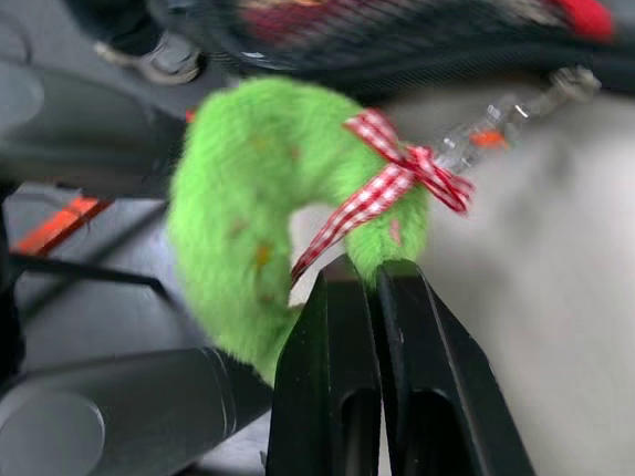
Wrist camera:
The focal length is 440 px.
Q1. distance from camera to point (290, 383), in centimetres? Leave out the unit.
A1. 6.6

Q2. Figure out whether point (87, 145) or the green plush charm @ (273, 196) is nearer the camera.
A2. green plush charm @ (273, 196)

Q3. So how far is point (87, 145) from the green plush charm @ (273, 196), in centimetres? Leave out the unit.
A3. 28.8

Q4. Could you tell me how far apart point (56, 473) and point (19, 411) really are, in centimetres? Leave out the unit.
A4. 3.8

